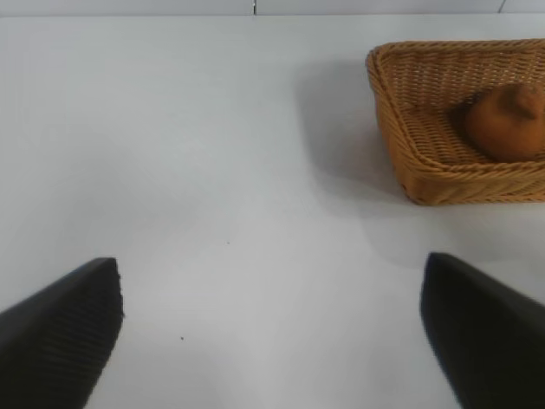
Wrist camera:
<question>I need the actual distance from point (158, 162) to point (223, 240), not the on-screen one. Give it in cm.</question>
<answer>12.3 centimetres</answer>
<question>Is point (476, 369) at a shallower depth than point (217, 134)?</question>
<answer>yes</answer>
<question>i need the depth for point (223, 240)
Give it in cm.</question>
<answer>42.9 centimetres</answer>
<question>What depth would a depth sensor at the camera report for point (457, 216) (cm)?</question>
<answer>45.8 centimetres</answer>
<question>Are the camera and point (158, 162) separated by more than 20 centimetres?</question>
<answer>yes</answer>
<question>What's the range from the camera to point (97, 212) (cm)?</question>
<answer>44.1 centimetres</answer>
